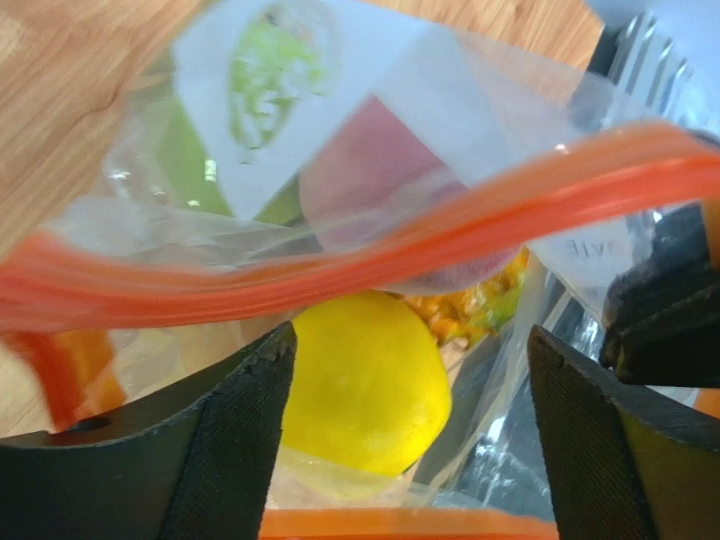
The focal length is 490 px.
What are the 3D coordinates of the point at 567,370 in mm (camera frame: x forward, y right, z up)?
(106, 47, -23)

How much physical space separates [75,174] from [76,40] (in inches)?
2.59

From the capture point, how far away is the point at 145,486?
70 millimetres

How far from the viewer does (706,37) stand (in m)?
0.47

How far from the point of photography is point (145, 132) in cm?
25.3

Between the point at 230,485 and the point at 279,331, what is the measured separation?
0.05m

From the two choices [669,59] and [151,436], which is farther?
[669,59]

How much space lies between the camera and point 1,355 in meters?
0.22

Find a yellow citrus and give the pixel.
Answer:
(367, 383)

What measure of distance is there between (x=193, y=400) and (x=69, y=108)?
0.21 metres

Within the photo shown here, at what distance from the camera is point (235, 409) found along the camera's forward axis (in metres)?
0.10

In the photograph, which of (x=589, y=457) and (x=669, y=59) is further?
(x=669, y=59)

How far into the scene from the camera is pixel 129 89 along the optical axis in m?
0.26

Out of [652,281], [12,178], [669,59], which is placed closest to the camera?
[652,281]

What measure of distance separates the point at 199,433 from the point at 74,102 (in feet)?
0.71

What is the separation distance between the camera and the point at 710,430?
0.226 feet

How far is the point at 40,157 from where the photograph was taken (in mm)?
235

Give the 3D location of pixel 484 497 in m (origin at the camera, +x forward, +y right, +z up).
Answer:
(0.313, 0.083, -0.151)
